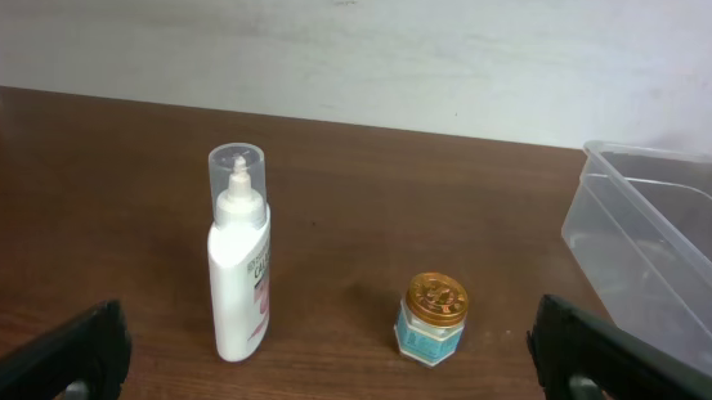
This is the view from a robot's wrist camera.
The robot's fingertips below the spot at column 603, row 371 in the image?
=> no
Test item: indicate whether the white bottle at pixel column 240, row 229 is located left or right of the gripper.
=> left
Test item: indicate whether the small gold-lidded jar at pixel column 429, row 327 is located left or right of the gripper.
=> right
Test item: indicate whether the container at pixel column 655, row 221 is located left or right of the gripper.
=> right
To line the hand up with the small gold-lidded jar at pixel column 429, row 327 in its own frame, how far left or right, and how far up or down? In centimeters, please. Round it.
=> right: 6 cm and down: 13 cm
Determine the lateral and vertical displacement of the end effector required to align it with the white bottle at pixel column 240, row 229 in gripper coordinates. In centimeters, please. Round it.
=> left: 5 cm and down: 6 cm
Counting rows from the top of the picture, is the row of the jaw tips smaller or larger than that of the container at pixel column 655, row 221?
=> larger
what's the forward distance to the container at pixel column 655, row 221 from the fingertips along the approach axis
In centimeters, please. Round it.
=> ~18 cm
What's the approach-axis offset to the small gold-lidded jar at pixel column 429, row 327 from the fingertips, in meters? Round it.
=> ~0.12 m
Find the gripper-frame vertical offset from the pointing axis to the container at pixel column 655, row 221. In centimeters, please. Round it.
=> down: 9 cm
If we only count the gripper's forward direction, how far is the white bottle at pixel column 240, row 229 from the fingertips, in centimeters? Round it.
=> ~12 cm
